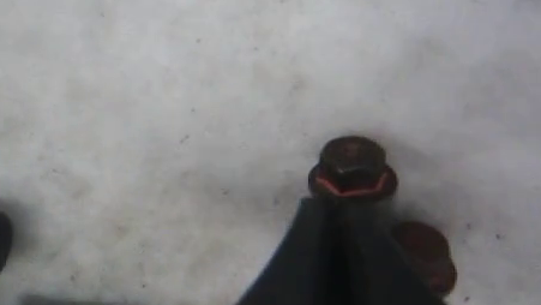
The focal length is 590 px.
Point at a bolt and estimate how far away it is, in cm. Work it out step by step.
Position in the image: (353, 168)
Edge pixels: (317, 163), (394, 173)
Size in pixels = sqrt((394 - 317)**2 + (173 - 163)**2) = 78 px
Physical size ~ 1.9 cm
Distance from the camera = focal length * physical size / size in pixels = 590 * 1.9 / 78 = 14.4 cm
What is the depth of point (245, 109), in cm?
14.3
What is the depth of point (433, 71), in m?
0.139
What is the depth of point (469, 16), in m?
0.135
